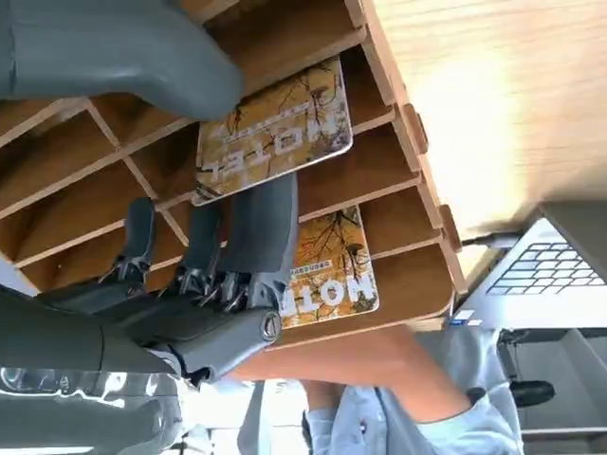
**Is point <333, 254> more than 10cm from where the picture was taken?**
Yes.

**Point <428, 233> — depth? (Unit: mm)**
156mm.

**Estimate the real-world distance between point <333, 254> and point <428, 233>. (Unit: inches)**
1.4in.

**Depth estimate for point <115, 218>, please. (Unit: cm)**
17.4cm.

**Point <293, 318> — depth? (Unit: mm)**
163mm.

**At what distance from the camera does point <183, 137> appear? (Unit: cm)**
18.4cm.

